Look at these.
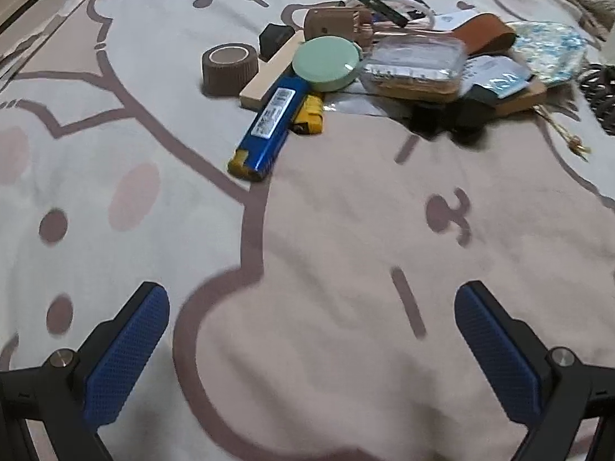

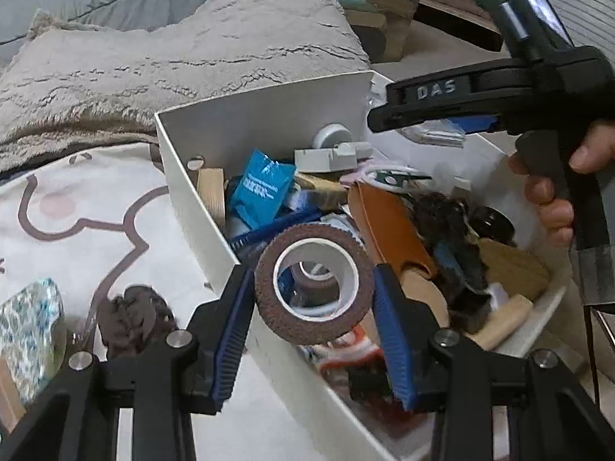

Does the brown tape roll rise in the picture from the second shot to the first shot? yes
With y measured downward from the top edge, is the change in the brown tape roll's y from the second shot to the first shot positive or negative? negative
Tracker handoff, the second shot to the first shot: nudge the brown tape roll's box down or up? up
